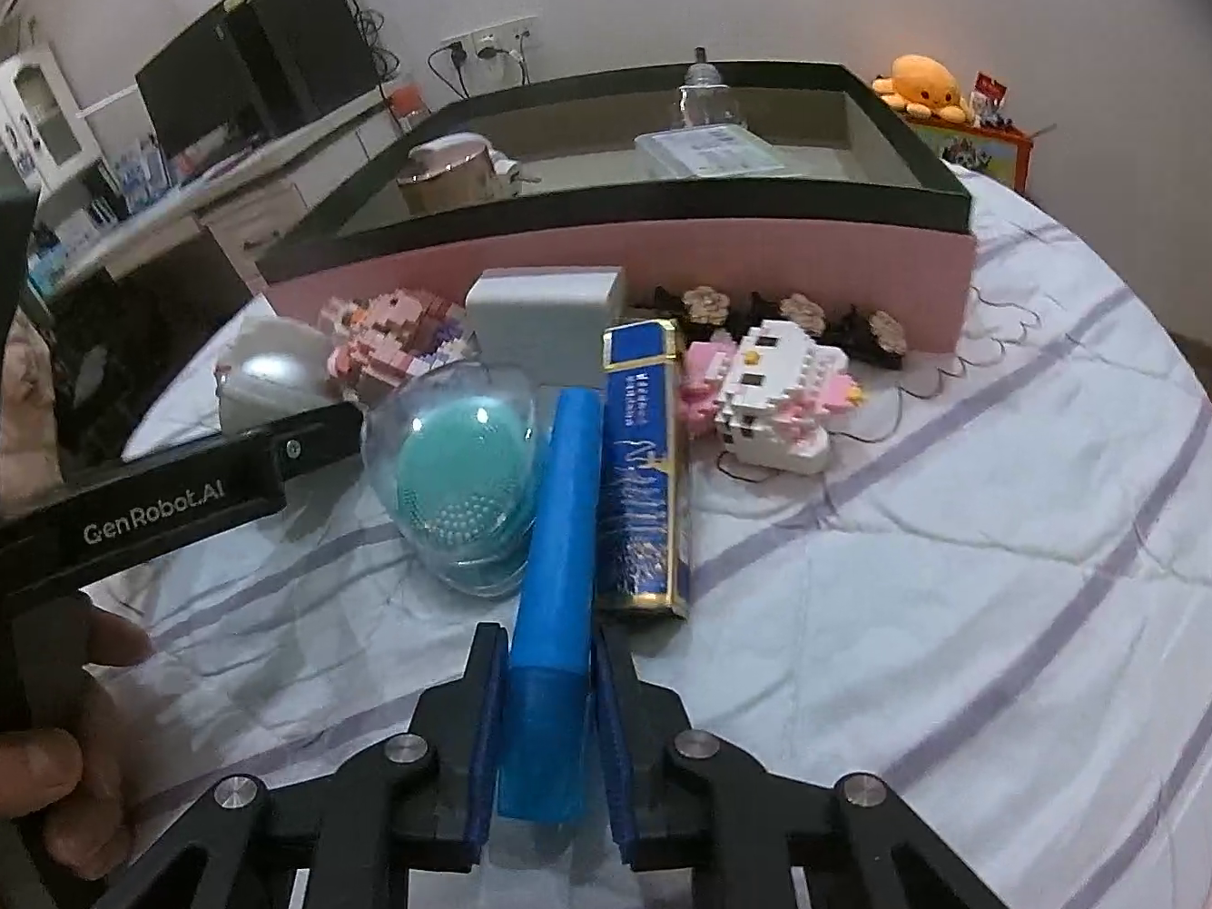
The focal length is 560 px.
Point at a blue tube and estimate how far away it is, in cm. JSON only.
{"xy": [547, 697], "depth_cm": 9.9}
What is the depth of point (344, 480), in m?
0.19
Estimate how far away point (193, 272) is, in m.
1.91
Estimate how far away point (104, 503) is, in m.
0.09
